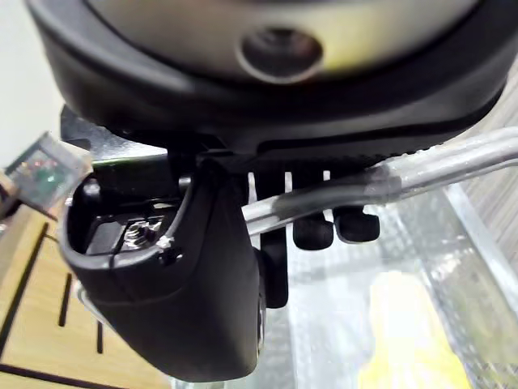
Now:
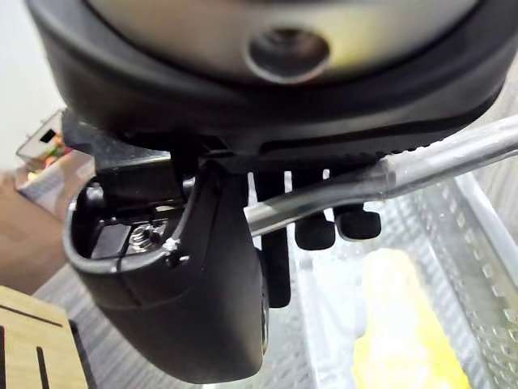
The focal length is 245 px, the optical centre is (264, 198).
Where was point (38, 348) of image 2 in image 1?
hidden
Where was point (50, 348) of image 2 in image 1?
hidden
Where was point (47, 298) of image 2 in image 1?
hidden
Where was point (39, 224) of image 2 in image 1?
hidden
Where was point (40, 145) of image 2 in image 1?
hidden
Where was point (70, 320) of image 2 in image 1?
hidden
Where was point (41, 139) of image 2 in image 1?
hidden
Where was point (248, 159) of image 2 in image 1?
on the gripper
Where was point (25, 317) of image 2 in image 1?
hidden
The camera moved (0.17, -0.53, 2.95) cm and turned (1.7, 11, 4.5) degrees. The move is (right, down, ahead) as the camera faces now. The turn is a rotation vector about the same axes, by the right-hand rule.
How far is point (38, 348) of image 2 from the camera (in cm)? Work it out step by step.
Match in image 1: hidden, so can't triangulate
Depth by eye ~ 48.3 cm
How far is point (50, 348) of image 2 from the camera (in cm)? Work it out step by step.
Match in image 1: hidden, so can't triangulate
Depth by eye ~ 50.6 cm
